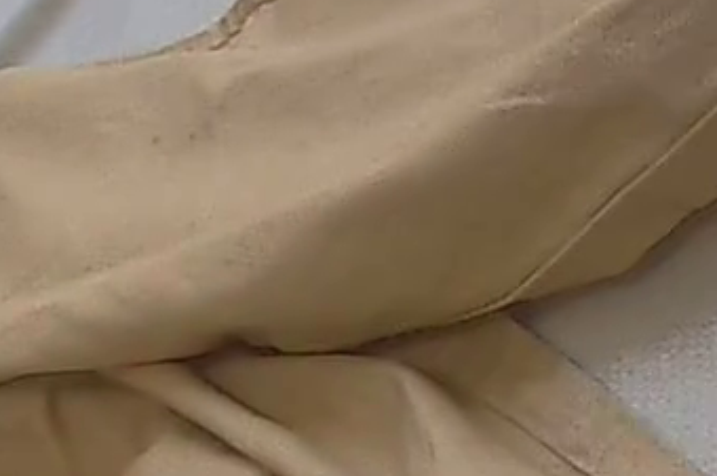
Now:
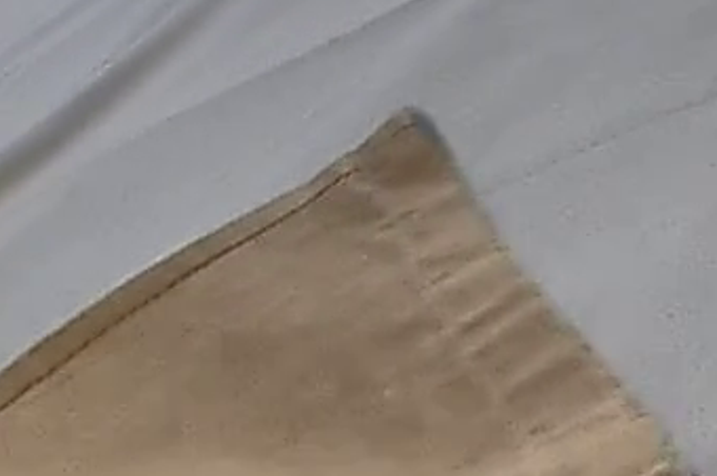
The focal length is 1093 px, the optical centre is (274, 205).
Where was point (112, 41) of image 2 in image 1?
out of view
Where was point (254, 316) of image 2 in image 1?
out of view
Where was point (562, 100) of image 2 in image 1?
out of view
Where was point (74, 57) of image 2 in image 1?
out of view
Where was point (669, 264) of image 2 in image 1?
out of view
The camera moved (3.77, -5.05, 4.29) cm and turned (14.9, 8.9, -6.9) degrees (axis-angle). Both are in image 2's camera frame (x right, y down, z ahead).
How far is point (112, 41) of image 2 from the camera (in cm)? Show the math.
Same point in image 1: out of view, so can't triangulate
Depth ≈ 68.9 cm
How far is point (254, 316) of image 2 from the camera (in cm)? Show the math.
Same point in image 1: out of view, so can't triangulate
Depth ≈ 33.4 cm
